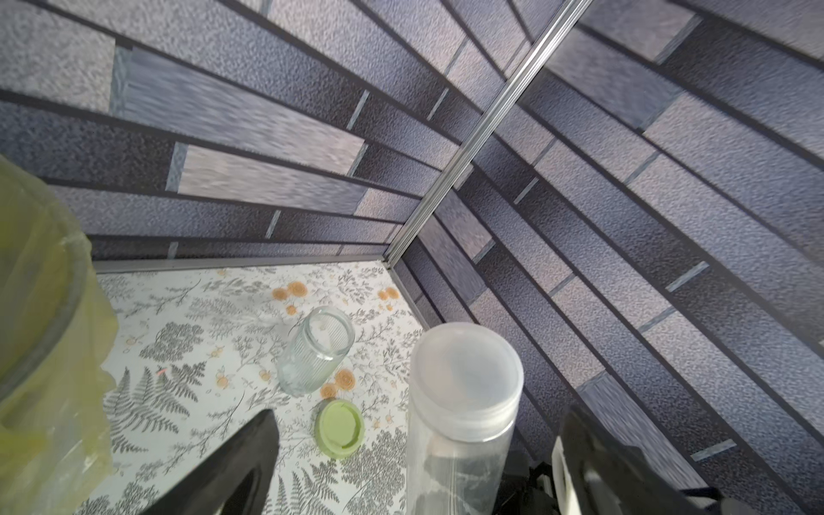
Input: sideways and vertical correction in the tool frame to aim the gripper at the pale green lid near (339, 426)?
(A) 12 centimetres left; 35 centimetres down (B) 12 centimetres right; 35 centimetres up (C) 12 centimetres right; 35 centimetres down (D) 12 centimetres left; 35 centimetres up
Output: A
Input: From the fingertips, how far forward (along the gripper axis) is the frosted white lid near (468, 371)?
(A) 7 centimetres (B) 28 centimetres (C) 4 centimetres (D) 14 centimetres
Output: C
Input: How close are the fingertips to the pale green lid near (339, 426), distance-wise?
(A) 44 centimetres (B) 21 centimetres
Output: A
